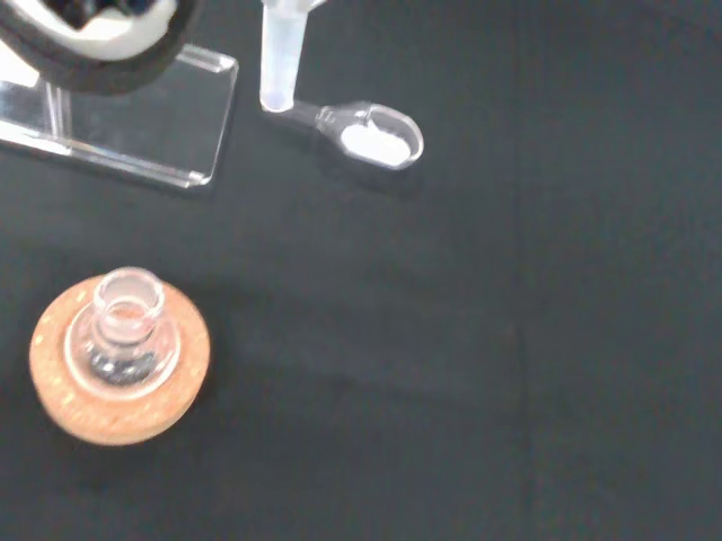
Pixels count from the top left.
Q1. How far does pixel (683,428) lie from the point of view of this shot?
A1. I'd estimate 0.455 m.

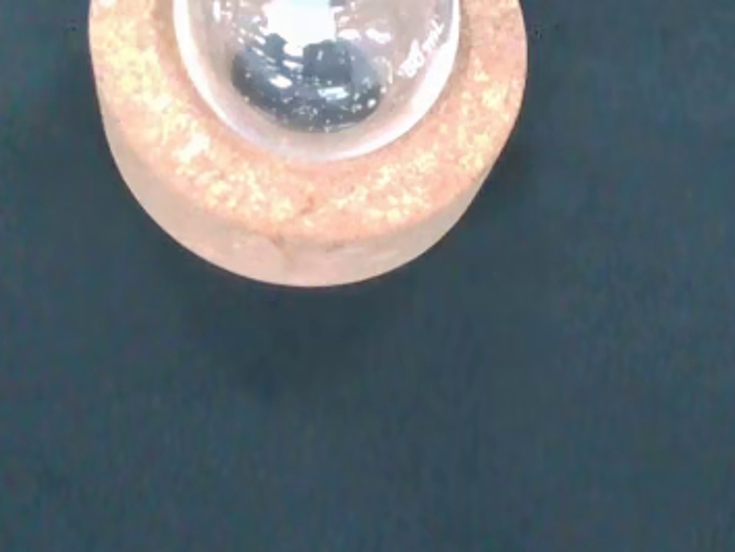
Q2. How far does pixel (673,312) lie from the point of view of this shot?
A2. I'd estimate 0.257 m.

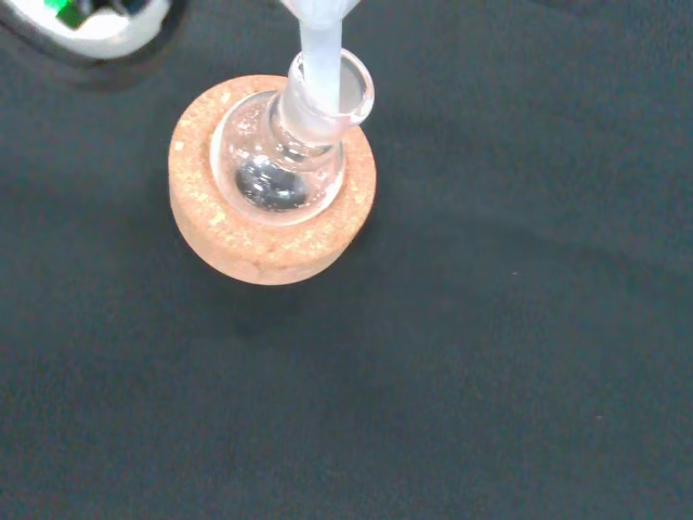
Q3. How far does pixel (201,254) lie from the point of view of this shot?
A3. I'd estimate 0.256 m.

